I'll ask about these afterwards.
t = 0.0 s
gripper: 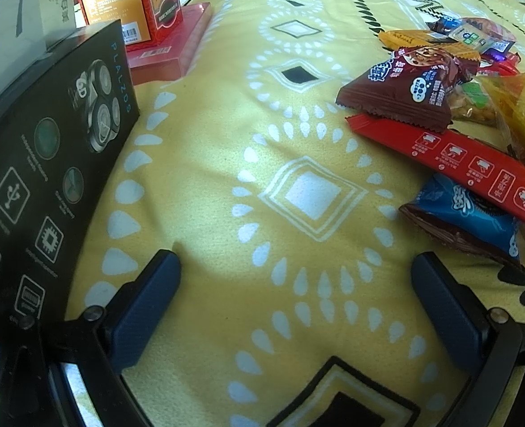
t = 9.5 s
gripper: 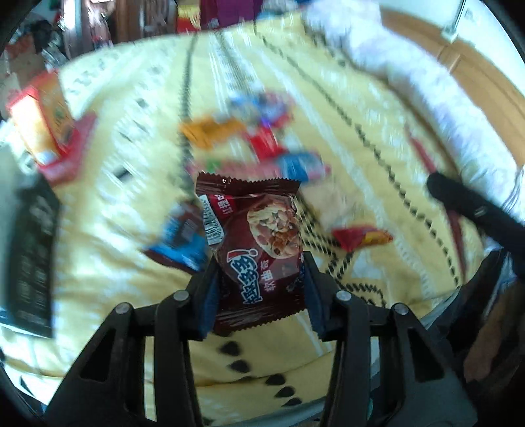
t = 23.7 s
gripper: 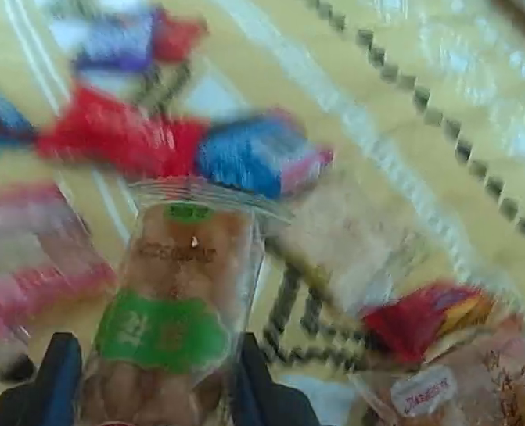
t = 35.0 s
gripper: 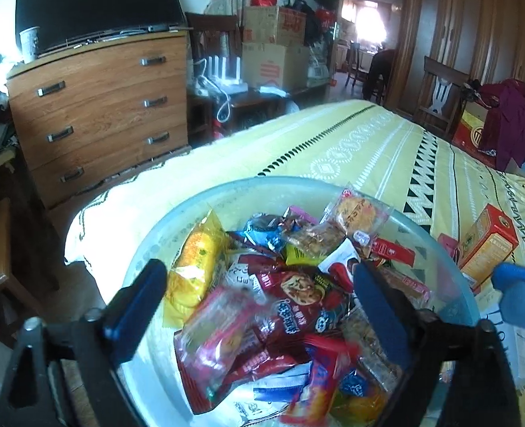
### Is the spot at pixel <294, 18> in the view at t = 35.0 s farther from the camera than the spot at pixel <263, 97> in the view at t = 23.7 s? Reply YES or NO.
YES

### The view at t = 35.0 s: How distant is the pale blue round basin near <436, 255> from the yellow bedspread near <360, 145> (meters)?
0.528

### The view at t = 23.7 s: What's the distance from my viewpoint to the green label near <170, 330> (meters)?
0.100

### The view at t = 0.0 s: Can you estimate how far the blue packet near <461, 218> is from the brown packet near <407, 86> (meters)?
0.072

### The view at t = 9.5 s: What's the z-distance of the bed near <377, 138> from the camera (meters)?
0.353

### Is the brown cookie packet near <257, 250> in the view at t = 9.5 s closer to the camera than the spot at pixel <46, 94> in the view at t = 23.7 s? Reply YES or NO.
YES

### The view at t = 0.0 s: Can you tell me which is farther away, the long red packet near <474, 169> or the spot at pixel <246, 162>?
spot at pixel <246, 162>

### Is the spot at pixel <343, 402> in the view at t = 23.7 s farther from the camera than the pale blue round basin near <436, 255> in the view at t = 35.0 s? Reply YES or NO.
NO

